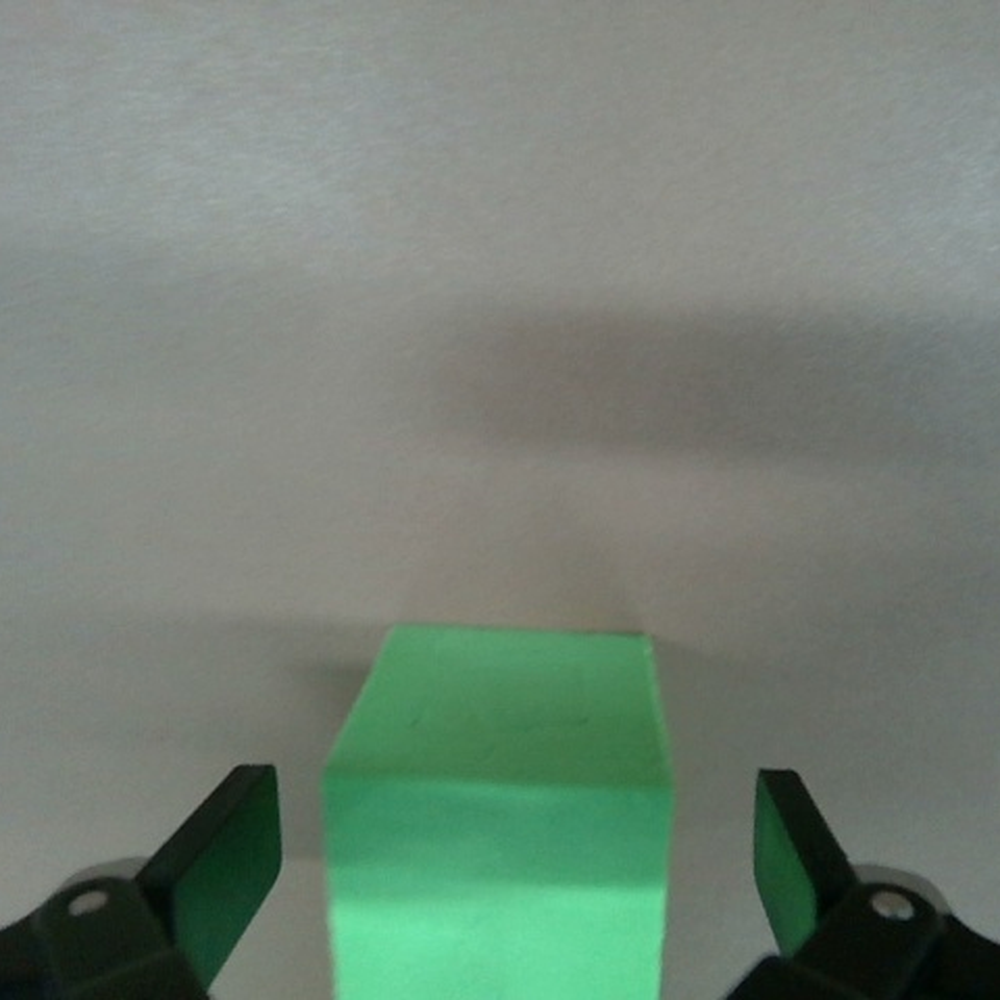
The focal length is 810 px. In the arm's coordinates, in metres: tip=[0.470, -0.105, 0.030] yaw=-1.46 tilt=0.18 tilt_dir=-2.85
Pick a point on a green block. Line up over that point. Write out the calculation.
Green block: at (498, 834)
Spot straight below the gripper: (516, 814)
Error right in the image ≈ -0.002 m
Error up in the image ≈ 0.011 m, after correcting for the viewing angle (in raw pixels, the point is below the landing spot)
Image right, in the arm's axes = (cos(yaw), sin(yaw)) = (cos(-1.46), sin(-1.46)) = (0.111, -0.994)
Image up, in the arm's axes = (-sin(yaw), cos(yaw)) = (0.994, 0.111)
Move = error right · image right + error up · image up = -0.002 · (0.111, -0.994) + 0.011 · (0.994, 0.111) = (0.011, 0.003) m
New position = tip + move = (0.470, -0.105) + (0.011, 0.003) = (0.481, -0.102) m
Length of the move = √(0.011² + 0.003²) = 0.011 m
Lined up already (within 0.02 m)? 0.011 < 0.02, so yes
